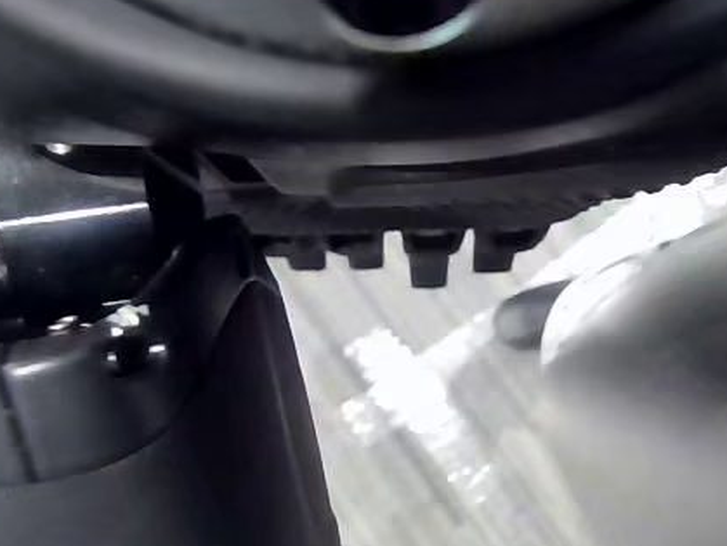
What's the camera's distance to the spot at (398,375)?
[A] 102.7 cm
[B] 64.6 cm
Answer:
B
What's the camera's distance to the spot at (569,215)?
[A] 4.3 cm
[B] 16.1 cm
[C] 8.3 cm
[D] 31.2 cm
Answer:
C
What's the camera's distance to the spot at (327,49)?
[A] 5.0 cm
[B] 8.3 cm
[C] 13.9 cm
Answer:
A
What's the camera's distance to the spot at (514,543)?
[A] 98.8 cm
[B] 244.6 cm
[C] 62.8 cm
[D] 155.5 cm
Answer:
C
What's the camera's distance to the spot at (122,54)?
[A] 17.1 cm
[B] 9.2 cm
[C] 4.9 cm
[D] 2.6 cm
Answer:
C
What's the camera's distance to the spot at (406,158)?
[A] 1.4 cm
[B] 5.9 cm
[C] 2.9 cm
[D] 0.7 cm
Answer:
B
